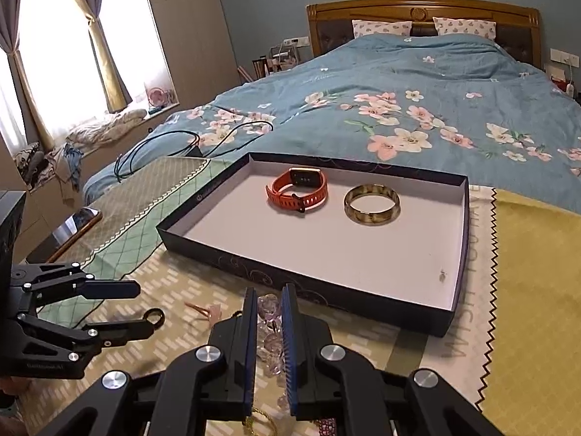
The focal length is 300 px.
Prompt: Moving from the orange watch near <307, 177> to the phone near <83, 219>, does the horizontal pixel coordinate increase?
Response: No.

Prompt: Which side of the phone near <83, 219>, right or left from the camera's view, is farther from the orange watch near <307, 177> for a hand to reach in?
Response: Left.

